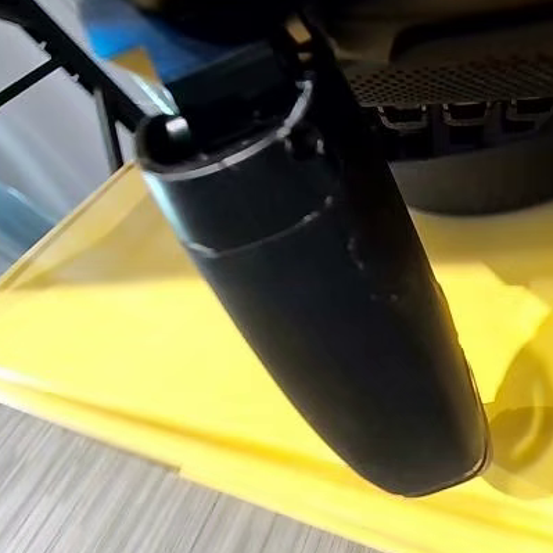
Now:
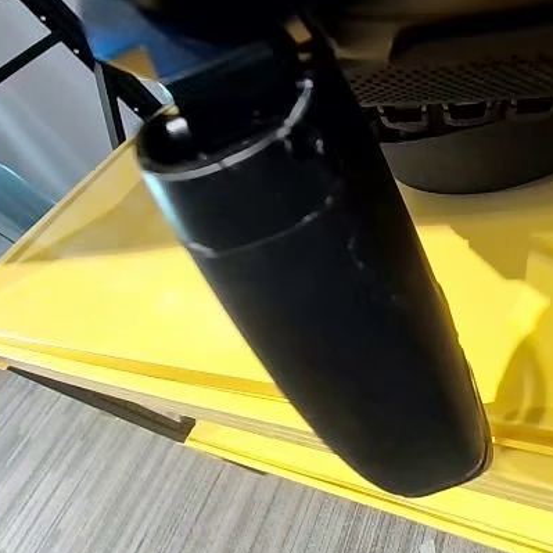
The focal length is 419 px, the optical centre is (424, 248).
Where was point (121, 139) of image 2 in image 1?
[120, 163]
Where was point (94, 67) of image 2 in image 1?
[94, 91]
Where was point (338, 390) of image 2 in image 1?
on the gripper
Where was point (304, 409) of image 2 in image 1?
on the gripper
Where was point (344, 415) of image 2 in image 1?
on the gripper
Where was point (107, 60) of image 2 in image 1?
on the gripper
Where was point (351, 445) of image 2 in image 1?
on the gripper
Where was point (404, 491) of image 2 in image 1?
on the gripper
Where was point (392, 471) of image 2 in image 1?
on the gripper
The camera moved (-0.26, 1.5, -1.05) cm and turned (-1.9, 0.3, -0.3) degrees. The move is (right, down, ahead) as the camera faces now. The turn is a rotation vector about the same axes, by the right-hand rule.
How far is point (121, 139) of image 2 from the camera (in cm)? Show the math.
Same point in image 1: (120, 163)
Lens distortion: small
Without the rotation = (120, 163) rotated by (1.9, -0.3, 0.3) degrees = (115, 146)
Parallax in y = 146 - 139 = 7 px, too small to triangulate
Estimated depth: about 76.0 cm
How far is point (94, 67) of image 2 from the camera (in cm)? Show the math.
Same point in image 1: (94, 91)
Lens distortion: small
Without the rotation = (94, 91) rotated by (1.9, -0.3, 0.3) degrees = (87, 72)
Parallax in x = 87 - 94 = -7 px, too small to triangulate
Estimated depth: about 72.6 cm
